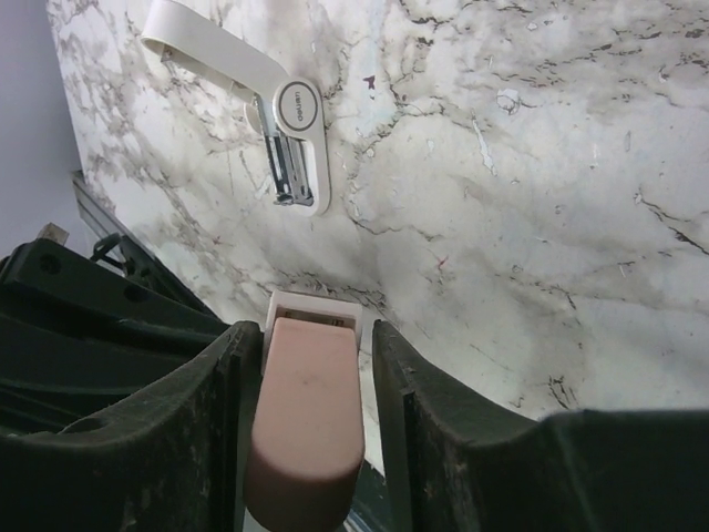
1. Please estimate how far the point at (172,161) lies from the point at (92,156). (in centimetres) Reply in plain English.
Going straight from the point at (172,161) to the point at (92,156) covers 24.2cm.
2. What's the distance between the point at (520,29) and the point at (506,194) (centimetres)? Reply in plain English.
Taking depth into account, the point at (520,29) and the point at (506,194) are 5.0cm apart.
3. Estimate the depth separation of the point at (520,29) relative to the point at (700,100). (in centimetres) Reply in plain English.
Subtracting the depth of the point at (700,100) from that of the point at (520,29) gives 2.6cm.
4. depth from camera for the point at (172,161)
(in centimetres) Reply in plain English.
Relative to the camera, the point at (172,161) sits at a depth of 37.3cm.
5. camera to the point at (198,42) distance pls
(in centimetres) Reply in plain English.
In this image, the depth of the point at (198,42) is roughly 17.8cm.
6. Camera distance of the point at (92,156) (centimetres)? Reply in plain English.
In this image, the depth of the point at (92,156) is roughly 54.7cm.
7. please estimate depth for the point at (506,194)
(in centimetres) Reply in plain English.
The estimated depth of the point at (506,194) from the camera is 16.4cm.
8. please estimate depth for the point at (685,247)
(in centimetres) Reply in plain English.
The distance from the camera to the point at (685,247) is 13.0cm.
